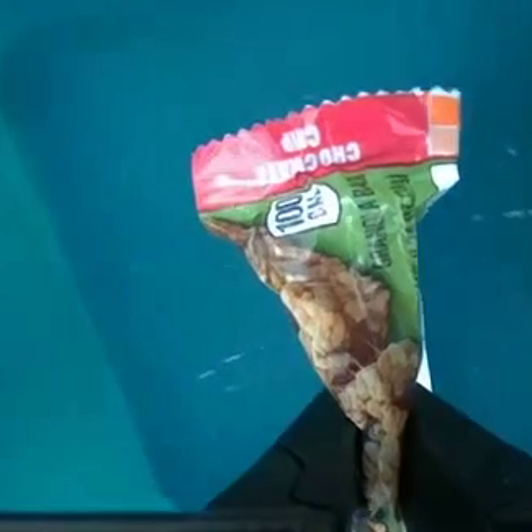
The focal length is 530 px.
> For a student exercise: find the displacement, in the gripper frame, from the fingertips to the red-green bar located at (346, 295).
It's 0.6 cm left, 2.8 cm up and 1.9 cm back.
